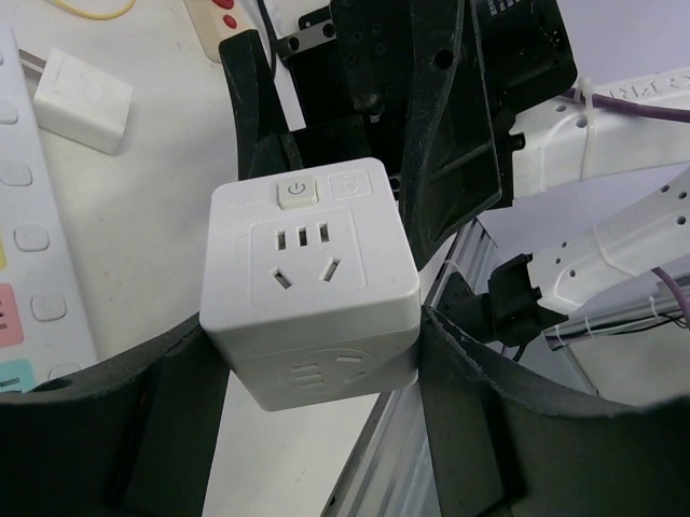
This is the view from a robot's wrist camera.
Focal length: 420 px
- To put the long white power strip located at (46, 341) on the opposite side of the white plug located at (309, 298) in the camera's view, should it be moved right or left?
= right
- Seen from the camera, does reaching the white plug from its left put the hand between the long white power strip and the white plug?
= yes
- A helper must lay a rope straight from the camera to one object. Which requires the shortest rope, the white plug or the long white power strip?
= the white plug
